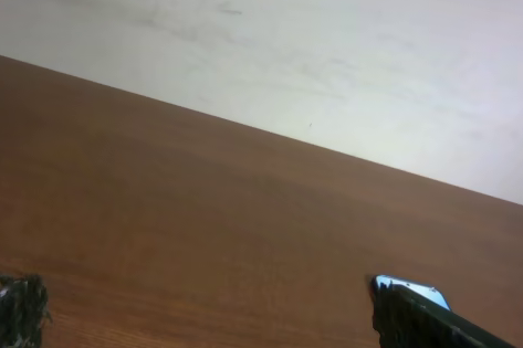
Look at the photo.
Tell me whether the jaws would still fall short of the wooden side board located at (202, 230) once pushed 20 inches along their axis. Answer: No
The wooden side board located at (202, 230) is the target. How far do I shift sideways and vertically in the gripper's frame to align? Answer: 0.6 inches to the left, then 5.7 inches down
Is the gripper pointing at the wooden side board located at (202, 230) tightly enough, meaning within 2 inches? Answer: No
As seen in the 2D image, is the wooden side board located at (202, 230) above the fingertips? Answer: Yes
